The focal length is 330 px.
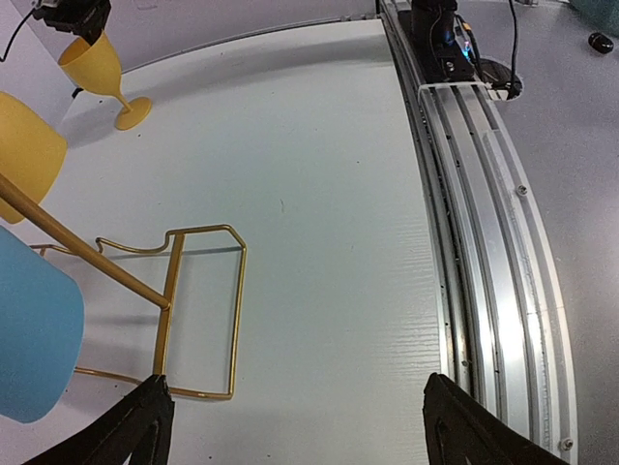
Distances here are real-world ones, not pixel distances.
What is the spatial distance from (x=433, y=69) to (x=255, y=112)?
0.820 ft

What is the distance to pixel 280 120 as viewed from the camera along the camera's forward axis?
16.15 inches

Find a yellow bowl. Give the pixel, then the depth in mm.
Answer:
(24, 154), 169 mm

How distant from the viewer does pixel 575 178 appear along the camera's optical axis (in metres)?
0.274

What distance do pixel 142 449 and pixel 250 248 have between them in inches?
10.28

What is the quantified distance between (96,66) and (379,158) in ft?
1.359

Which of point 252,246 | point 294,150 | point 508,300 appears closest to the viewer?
point 508,300

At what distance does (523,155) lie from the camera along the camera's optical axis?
0.302m

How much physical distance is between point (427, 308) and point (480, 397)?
9.2cm

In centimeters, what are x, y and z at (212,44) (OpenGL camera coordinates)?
(-17.7, 36.6, -57.6)

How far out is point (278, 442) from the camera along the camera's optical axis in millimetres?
239

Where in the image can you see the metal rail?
[485,242]

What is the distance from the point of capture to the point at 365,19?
1.749 ft

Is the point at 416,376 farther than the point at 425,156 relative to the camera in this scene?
No

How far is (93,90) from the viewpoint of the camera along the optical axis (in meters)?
0.408

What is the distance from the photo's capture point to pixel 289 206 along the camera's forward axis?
1.133ft

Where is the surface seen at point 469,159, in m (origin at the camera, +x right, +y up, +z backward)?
(0.179, 0.072, -0.314)

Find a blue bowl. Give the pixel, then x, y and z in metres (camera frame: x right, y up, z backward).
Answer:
(34, 339), at (-0.104, -0.044, -0.094)

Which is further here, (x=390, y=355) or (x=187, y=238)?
(x=187, y=238)

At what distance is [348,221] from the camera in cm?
32.3
